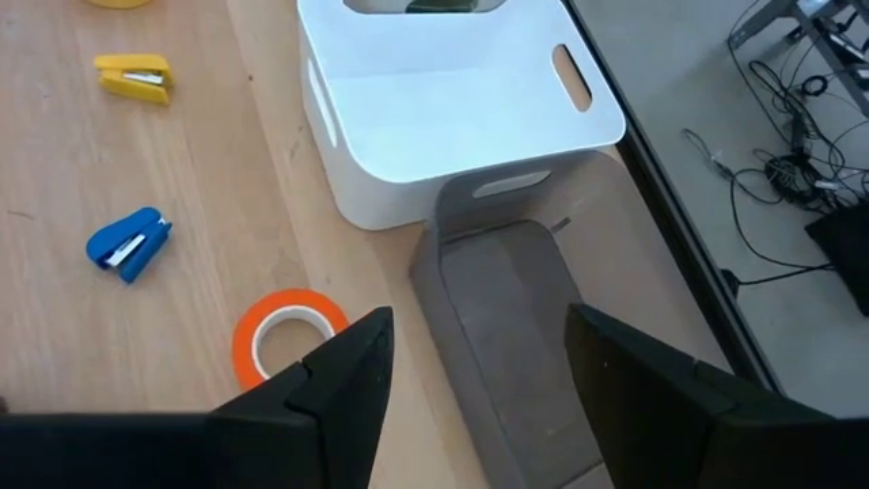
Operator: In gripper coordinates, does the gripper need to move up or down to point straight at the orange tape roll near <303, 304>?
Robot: down
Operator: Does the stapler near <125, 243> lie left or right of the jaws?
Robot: left
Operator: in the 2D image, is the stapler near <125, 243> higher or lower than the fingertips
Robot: higher
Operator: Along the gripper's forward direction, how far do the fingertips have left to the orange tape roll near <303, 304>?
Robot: 0.118 m
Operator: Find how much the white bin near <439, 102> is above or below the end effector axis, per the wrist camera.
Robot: up: 0.041 m
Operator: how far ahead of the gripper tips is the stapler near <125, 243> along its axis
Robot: 0.119 m
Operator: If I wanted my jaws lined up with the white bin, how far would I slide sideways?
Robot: left: 0.009 m
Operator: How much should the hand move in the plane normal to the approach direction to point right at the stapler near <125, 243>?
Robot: left: 0.174 m and down: 0.023 m
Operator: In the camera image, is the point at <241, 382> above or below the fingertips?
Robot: below
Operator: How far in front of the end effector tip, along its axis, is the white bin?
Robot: 0.275 m
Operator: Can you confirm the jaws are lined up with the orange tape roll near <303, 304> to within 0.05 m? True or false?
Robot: false
